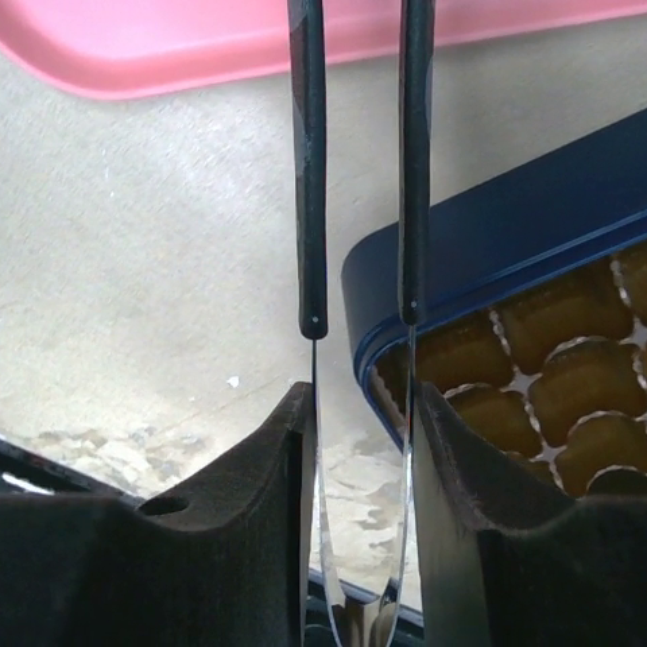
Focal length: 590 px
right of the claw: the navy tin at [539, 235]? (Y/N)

Y

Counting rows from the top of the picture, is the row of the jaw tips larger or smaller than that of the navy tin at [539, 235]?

Larger

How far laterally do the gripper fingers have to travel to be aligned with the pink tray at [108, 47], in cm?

Left by 7.5 cm

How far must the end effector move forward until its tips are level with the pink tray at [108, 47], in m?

0.088 m

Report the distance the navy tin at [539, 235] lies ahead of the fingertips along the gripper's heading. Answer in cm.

5.4 cm

